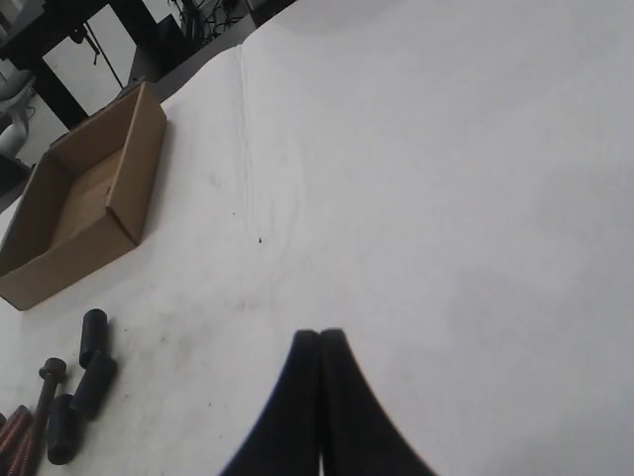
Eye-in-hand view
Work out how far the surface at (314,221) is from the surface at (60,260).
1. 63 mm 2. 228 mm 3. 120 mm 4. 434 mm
2
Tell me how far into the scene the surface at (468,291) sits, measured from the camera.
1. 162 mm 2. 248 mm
2
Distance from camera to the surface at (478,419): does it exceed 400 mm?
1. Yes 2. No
2
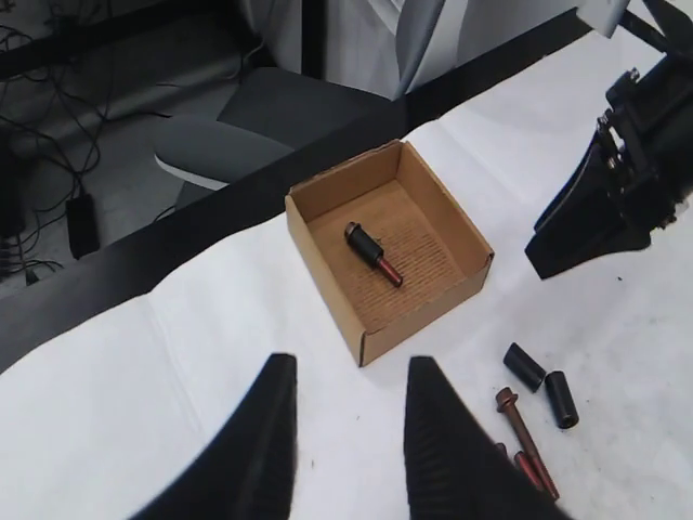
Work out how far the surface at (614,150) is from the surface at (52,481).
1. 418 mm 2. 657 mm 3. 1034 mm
1
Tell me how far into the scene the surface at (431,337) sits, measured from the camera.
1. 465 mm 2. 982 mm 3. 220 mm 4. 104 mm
1
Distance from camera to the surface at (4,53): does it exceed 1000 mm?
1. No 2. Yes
2
